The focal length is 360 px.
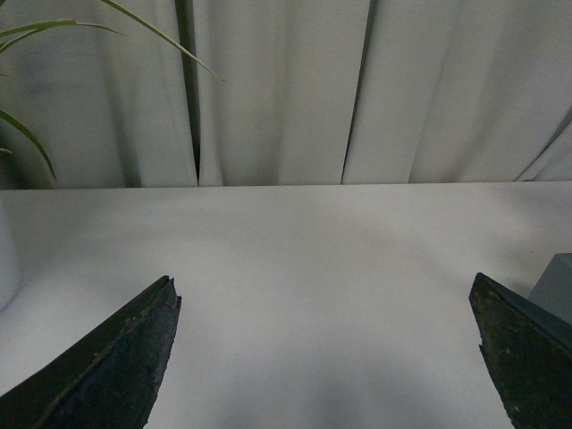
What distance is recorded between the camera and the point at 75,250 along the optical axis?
38.7 cm

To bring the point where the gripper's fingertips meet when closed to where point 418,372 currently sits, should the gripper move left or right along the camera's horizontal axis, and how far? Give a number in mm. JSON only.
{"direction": "right", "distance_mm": 96}

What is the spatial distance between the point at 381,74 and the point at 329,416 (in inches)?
14.59

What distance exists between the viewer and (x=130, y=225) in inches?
17.01

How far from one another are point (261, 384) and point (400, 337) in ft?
0.42

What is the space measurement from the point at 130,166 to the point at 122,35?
0.17 metres

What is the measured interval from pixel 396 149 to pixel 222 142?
24.0 centimetres

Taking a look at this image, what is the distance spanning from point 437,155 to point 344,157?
143 mm

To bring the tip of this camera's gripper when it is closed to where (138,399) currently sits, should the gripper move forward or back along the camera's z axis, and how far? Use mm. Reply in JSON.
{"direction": "back", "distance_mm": 24}

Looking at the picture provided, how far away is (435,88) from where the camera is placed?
45.5cm

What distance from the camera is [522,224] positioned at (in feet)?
1.55

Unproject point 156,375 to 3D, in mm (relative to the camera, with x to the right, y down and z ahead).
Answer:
(-33, 39, 90)

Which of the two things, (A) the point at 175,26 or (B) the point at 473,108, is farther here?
(B) the point at 473,108

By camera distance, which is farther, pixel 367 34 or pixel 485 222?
pixel 485 222

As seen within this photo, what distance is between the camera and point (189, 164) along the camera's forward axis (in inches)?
19.23

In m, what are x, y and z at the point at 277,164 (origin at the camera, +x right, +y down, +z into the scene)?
(-0.012, -0.078, 0.512)

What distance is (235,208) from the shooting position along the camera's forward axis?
1.556 feet

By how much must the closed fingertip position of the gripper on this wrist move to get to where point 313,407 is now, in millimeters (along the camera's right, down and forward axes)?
(10, 118, 156)

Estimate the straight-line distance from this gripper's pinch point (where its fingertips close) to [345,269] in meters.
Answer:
0.29

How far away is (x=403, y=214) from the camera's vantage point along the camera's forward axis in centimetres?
47.9

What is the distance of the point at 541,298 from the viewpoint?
0.30 meters

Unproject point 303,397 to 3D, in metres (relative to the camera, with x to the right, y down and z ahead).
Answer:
(0.013, 0.131, 0.263)

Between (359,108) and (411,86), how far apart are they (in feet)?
0.22

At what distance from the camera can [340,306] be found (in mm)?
339
